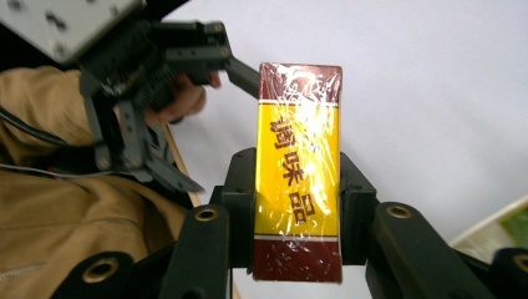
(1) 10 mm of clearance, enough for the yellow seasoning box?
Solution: no
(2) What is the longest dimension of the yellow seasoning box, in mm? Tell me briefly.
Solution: around 64 mm
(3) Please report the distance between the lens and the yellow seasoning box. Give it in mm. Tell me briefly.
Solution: About 78 mm.
